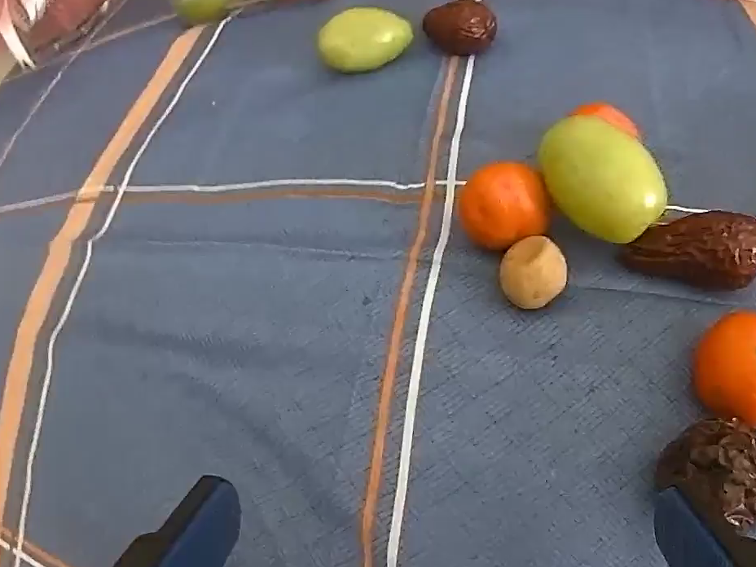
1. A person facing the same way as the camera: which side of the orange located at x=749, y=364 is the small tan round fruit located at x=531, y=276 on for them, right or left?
left
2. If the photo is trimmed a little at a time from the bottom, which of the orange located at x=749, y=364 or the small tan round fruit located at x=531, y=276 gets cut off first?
the orange
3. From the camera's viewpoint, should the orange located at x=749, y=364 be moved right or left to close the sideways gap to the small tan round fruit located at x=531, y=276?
left
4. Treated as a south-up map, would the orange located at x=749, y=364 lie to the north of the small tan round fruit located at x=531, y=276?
yes
